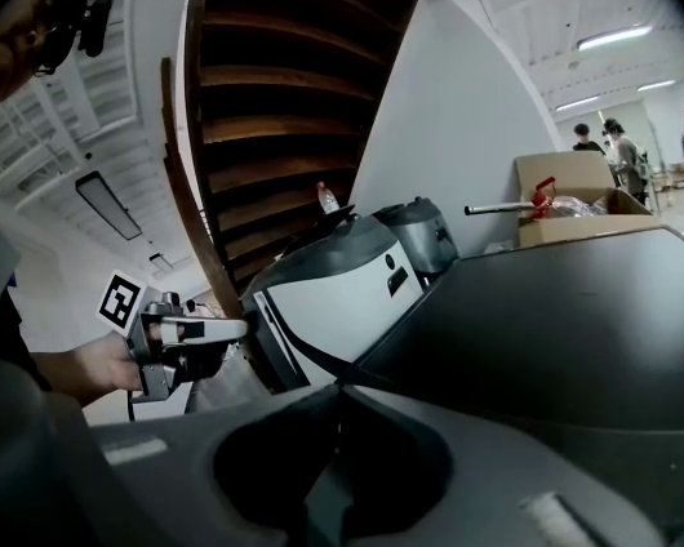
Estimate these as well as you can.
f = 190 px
From this vantage point, how far off is the surface at (275, 130) in centimetres? Format: JSON
Answer: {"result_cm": 98.7}
What's the z-distance of the surface at (472, 324) from the camera in centimetres? Format: JSON
Answer: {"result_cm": 25.5}
Which one is closer to the lens, the surface at (297, 248) or the surface at (387, 221), in this image? Format: JSON
Answer: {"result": "surface at (297, 248)"}
